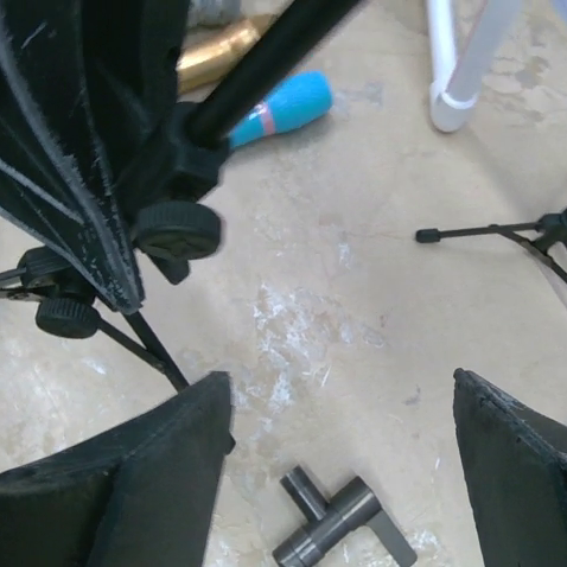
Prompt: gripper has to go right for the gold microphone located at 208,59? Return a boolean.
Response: false

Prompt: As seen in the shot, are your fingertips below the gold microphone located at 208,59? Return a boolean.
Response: true

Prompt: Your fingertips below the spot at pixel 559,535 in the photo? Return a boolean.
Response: false

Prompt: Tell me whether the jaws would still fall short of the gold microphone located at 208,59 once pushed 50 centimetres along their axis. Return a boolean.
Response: false

